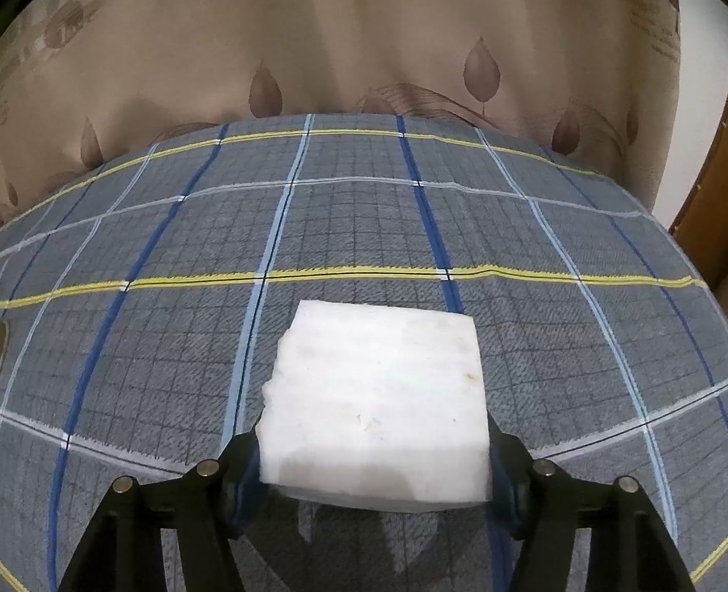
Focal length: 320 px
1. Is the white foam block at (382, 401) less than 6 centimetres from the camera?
Nope
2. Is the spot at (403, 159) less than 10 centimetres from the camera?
Nope
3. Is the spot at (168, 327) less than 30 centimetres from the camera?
Yep
